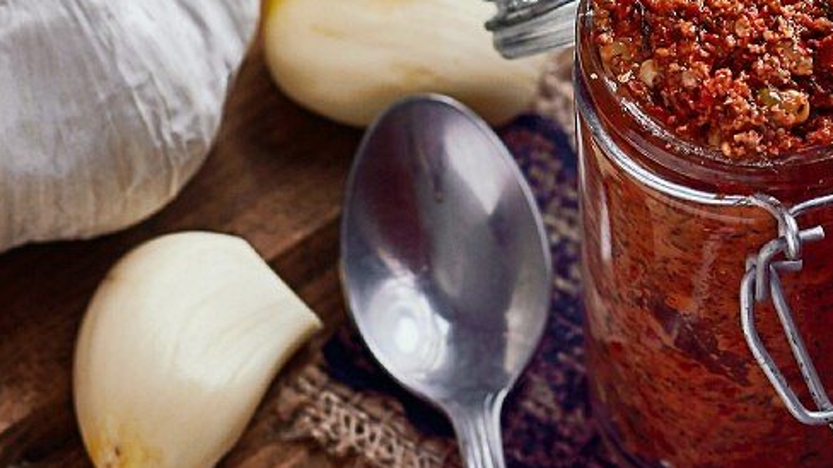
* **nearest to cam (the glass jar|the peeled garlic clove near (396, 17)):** The glass jar.
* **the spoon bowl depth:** 16 inches.
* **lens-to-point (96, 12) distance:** 15 inches.
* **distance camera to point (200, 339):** 15 inches.
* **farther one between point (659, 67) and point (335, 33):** Point (335, 33).
